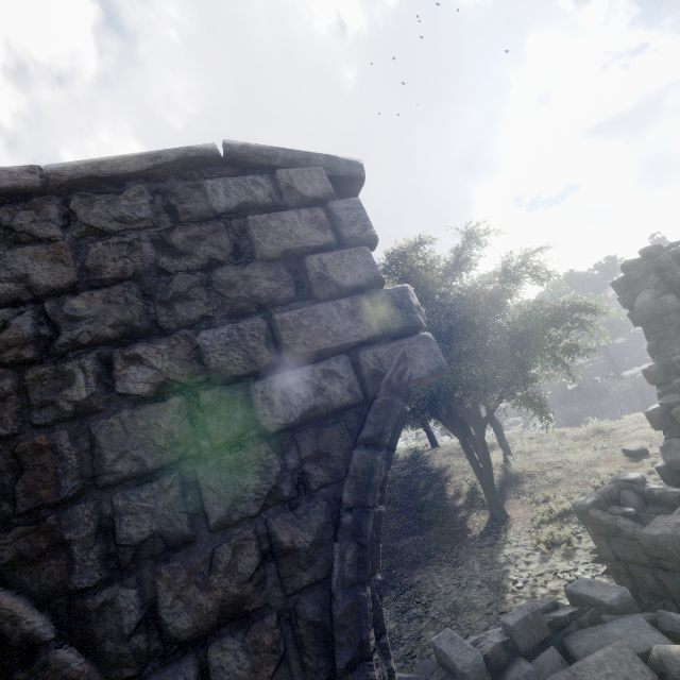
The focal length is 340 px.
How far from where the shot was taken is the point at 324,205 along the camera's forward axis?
9.33 ft

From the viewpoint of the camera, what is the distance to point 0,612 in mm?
1478

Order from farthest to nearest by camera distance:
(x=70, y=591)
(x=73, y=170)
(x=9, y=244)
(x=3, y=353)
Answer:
(x=73, y=170)
(x=9, y=244)
(x=3, y=353)
(x=70, y=591)

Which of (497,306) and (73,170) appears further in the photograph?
(497,306)

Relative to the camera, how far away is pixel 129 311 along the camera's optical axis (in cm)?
218

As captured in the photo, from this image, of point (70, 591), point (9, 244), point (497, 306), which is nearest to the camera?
point (70, 591)

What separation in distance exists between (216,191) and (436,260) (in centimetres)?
1059

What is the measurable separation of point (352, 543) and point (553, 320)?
29.7 ft

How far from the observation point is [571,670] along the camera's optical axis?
12.8ft

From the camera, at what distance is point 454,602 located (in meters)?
8.12

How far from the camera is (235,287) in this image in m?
2.39

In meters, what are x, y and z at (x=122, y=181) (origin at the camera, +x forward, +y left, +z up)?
(2.55, 1.63, 1.19)

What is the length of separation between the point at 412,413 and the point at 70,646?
513 inches

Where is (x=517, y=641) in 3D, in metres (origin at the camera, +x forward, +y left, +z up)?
(4.39, -2.30, -3.89)

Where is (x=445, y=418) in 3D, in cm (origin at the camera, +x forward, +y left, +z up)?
(1262, -392, -290)

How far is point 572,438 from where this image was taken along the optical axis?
1691 centimetres

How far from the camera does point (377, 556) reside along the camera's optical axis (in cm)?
203

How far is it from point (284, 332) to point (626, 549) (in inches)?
278

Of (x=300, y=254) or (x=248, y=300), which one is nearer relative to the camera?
(x=248, y=300)

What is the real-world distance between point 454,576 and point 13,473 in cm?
1068

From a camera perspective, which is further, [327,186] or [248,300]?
[327,186]

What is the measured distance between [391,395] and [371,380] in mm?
164

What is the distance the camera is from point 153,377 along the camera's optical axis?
2.05m
